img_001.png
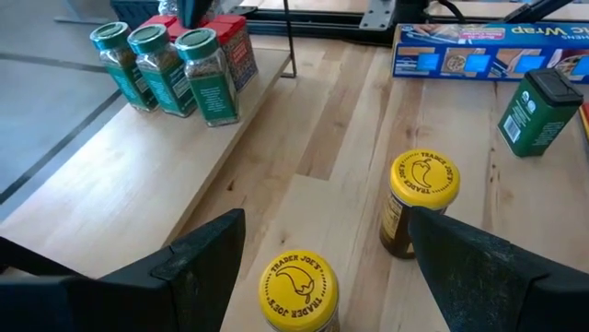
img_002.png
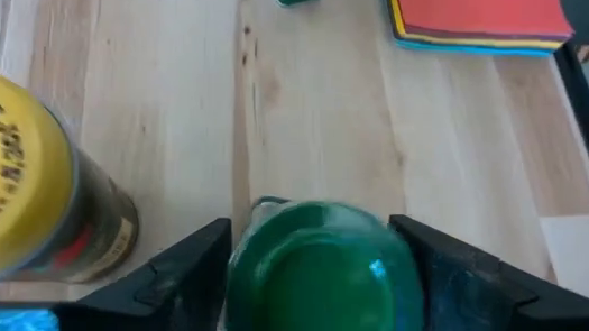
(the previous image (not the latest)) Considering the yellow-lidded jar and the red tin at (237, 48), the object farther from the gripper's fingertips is the red tin.
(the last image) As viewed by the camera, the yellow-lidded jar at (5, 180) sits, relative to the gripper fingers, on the left.
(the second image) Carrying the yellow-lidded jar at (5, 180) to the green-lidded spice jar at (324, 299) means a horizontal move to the right in the frame.
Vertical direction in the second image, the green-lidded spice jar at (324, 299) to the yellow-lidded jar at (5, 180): up.
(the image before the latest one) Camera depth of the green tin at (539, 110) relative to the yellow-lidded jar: farther.
